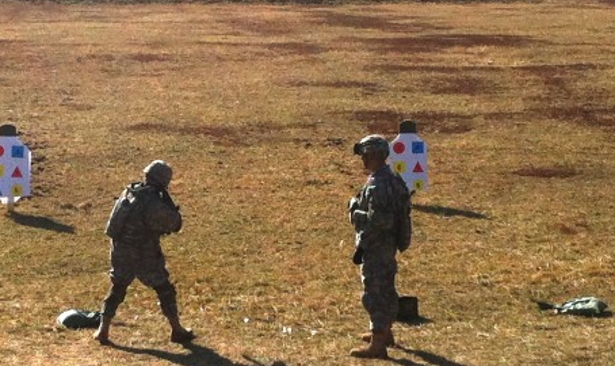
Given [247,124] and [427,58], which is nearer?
[247,124]

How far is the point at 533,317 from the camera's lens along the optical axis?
11089 mm

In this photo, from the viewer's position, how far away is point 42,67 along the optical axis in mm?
30340

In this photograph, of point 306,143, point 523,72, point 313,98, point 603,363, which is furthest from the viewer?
point 523,72

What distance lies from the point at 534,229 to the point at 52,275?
6.04 metres

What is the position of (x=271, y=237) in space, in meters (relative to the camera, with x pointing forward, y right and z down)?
(14.43, -0.44, 0.67)

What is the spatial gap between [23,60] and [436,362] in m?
24.4

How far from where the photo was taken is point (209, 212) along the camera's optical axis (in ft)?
51.4

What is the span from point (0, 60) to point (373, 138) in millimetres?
24216

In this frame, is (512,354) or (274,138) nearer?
(512,354)

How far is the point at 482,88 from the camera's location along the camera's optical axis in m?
27.0

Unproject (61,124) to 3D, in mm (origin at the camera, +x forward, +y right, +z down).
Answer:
(21809, -4581, -1098)

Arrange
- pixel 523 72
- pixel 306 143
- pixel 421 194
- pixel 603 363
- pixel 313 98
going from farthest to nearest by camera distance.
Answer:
pixel 523 72 > pixel 313 98 > pixel 306 143 > pixel 421 194 > pixel 603 363

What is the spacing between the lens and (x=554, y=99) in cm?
2540

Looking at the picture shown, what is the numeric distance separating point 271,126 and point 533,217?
7.54 m

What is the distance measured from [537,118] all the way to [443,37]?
53.9 feet

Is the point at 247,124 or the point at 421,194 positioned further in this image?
the point at 247,124

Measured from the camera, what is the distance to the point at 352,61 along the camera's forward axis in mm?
31985

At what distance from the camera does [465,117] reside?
76.1 feet

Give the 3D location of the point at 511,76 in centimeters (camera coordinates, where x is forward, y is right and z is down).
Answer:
(2910, 500, -261)

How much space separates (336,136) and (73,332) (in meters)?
11.1

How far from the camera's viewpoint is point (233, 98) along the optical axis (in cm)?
2538

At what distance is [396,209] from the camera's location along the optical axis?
30.4 ft
